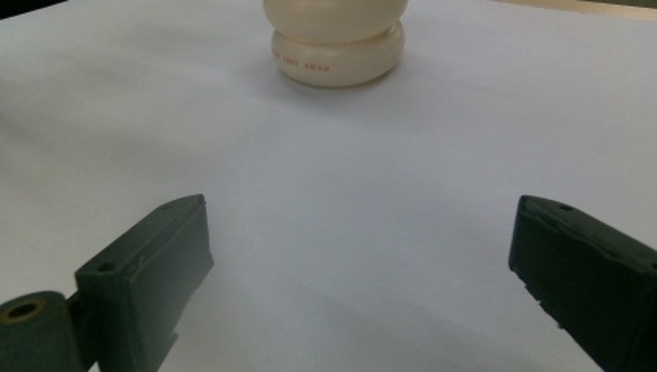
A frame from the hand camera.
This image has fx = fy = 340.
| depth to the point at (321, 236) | 0.157 m |
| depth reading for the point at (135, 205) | 0.179 m |
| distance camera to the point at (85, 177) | 0.198 m |
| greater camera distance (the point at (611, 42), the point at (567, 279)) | The point at (611, 42) |
